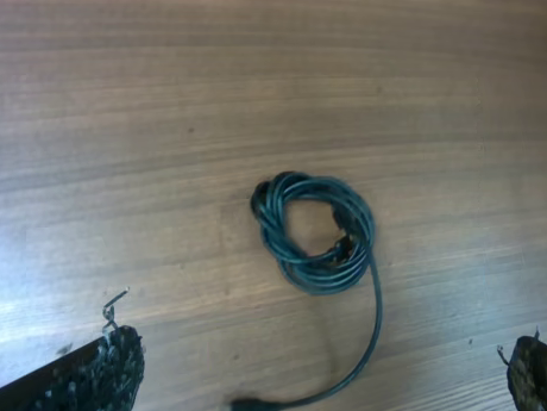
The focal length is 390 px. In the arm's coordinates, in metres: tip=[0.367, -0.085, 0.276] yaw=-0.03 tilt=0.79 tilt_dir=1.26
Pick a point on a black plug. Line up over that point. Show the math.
Black plug: pixel (250, 409)
Spot straight below the gripper: (247, 336)
Offset right in the picture ≈ 0.006 m
Offset up in the picture ≈ -0.064 m
Picture right, in the arm's axes = (cos(yaw), sin(yaw)) = (cos(-0.03), sin(-0.03)) = (1.000, -0.030)
Picture up, in the arm's axes = (-sin(yaw), cos(yaw)) = (0.030, 1.000)
Move = offset right × picture right + offset up × picture up = 0.006 × (1.000, -0.030) + (-0.064) × (0.030, 1.000) = (0.004, -0.064) m
New position = tip + move = (0.367, -0.085) + (0.004, -0.064) = (0.371, -0.149) m
Length of the move = √(0.004² + (-0.064)²) = 0.064 m
Lined up before the move (within 0.02 m)? 0.064 ≥ 0.02, so no
